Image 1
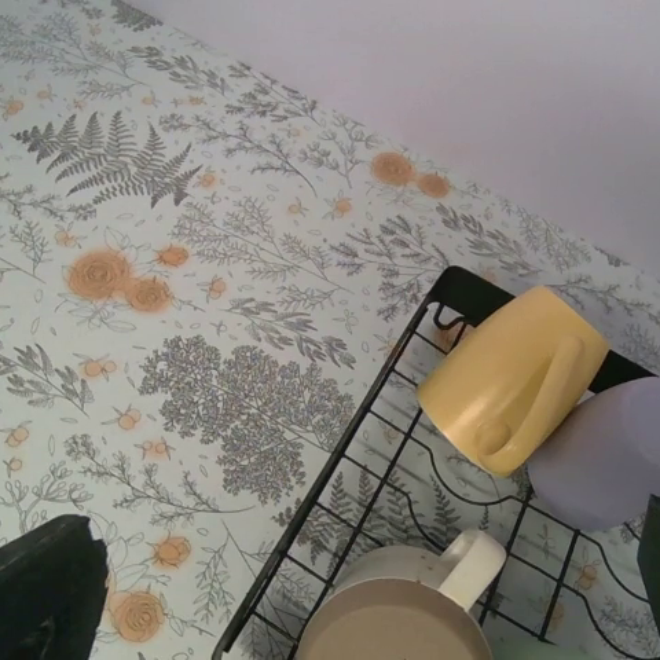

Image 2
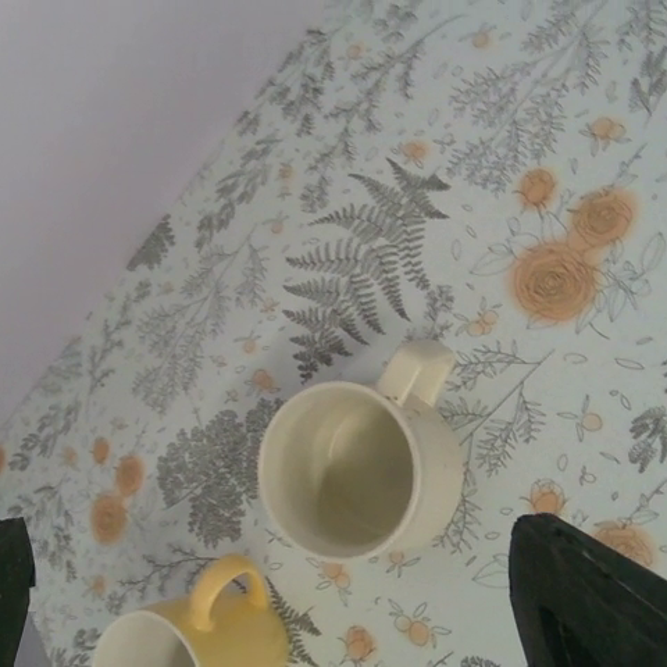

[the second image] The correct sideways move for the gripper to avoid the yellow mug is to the right.
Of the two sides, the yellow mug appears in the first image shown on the right.
